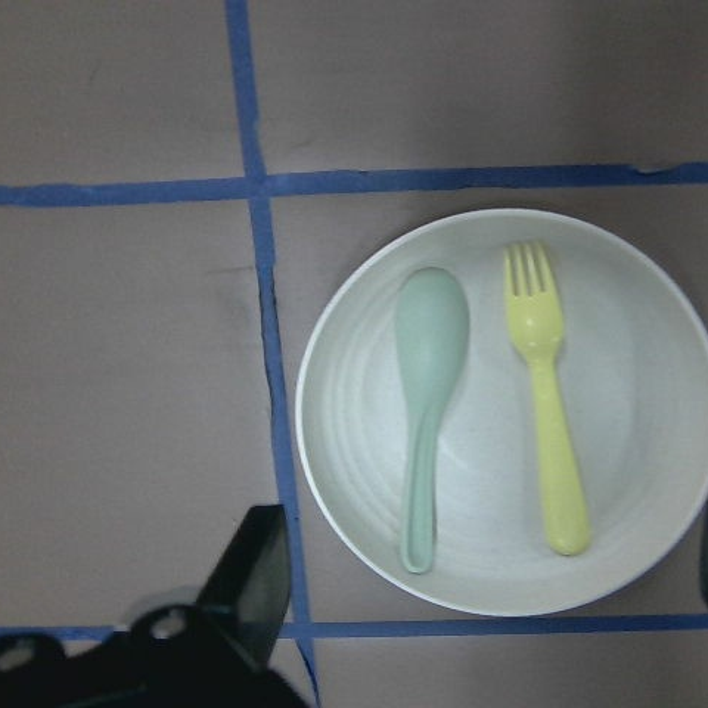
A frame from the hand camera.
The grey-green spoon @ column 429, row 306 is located 17.9cm from the end effector's fingertips.
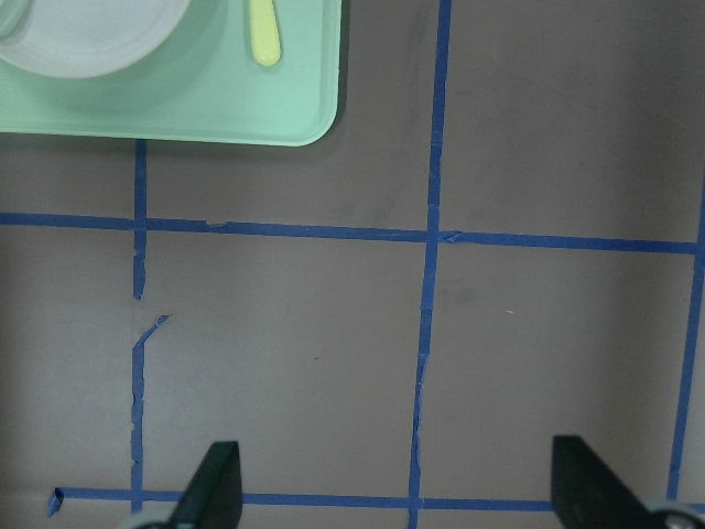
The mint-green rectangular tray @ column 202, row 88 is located 34.5cm from the end effector's fingertips.
